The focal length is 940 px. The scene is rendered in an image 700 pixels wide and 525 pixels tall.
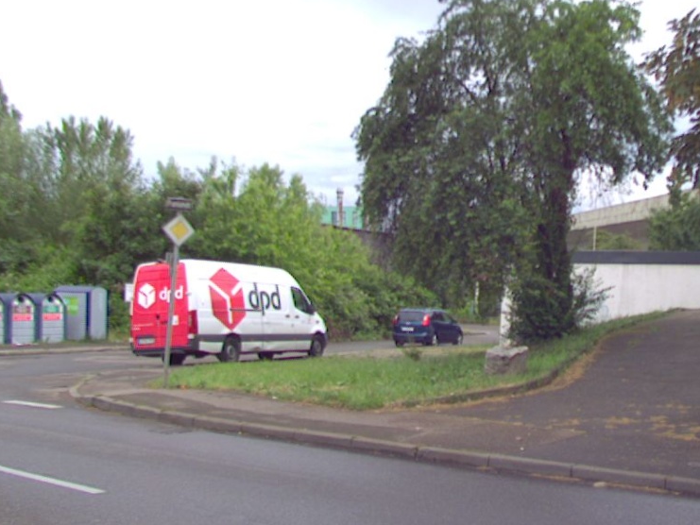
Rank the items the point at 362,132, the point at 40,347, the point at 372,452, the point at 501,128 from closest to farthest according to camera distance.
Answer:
the point at 372,452, the point at 501,128, the point at 362,132, the point at 40,347

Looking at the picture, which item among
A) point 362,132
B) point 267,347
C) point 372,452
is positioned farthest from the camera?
point 267,347

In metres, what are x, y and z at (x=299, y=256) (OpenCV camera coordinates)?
(-1.99, -0.22, 39.94)

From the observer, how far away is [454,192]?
628 inches

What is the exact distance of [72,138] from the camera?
4430 centimetres

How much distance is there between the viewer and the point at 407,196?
703 inches

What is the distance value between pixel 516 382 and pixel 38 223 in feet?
123

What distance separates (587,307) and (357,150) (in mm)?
5454

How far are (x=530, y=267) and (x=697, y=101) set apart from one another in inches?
324

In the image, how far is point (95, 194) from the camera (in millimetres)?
39425

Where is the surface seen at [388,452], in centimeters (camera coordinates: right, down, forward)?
(45, 205, 1040)

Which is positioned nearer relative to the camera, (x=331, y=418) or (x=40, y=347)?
(x=331, y=418)

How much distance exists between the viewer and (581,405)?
12393 millimetres

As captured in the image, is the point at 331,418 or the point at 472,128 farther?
the point at 472,128

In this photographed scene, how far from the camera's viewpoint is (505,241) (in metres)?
15.7

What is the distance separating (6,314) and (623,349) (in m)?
22.0

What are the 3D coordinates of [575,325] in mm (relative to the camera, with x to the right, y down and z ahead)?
(4512, 1204, 18308)

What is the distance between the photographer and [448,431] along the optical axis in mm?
11030

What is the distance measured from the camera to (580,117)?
52.3 ft

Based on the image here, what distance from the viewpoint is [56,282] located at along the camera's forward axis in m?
39.9

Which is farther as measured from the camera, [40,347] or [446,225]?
[40,347]

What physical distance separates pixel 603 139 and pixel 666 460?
418 inches

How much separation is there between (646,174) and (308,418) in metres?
10.0
